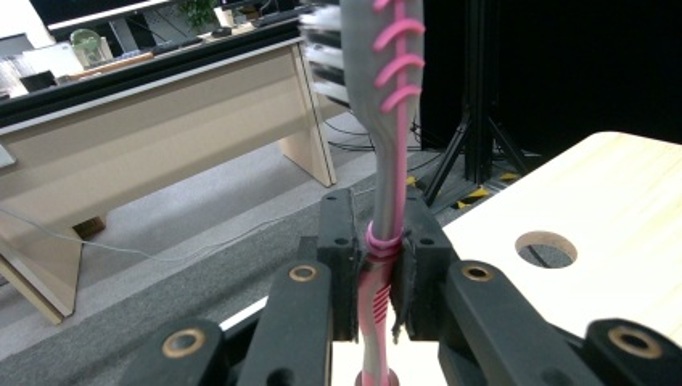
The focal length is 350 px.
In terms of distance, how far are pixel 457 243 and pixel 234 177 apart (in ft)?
6.037

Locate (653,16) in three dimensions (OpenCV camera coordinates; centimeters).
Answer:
(73.8, -41.6, 81.9)

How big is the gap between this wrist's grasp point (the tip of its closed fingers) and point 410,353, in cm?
18.9

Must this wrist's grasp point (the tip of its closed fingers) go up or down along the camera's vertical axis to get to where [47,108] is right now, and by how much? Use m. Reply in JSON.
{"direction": "up", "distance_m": 0.169}

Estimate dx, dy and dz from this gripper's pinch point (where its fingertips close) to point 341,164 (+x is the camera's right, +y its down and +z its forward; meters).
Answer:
(-0.002, -0.161, 1.768)

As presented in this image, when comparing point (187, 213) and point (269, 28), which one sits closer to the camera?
point (269, 28)

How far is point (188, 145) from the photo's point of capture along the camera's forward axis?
1314mm

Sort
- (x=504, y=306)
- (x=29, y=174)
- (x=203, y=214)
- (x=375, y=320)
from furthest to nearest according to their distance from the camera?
(x=203, y=214)
(x=29, y=174)
(x=375, y=320)
(x=504, y=306)

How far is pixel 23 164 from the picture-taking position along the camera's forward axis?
3.519 feet

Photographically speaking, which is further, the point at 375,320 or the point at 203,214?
the point at 203,214

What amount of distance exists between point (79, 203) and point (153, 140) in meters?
0.328

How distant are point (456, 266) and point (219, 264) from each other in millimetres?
1465

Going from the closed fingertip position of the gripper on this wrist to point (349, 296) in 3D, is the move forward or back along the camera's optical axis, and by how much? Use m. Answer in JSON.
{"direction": "back", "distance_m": 0.034}

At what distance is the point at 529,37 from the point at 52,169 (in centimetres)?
157.2

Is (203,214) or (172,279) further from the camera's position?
(203,214)

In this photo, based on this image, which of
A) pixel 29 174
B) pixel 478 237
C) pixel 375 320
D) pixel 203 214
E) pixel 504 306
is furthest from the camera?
pixel 203 214

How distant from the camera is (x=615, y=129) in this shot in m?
0.991

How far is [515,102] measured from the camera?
1.223 meters

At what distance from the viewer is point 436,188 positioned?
141.1 cm

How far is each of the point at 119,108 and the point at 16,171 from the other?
35.2 centimetres

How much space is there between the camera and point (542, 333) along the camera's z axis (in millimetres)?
54

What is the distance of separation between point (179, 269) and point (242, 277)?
0.308 metres

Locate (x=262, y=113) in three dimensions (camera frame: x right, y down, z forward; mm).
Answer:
(-314, -325, 1416)

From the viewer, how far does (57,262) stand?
4.497 ft

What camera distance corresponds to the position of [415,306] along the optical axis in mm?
80

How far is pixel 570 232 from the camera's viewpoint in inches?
12.85

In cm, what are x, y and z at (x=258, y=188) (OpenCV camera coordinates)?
(-44.0, -2.4, 186.9)
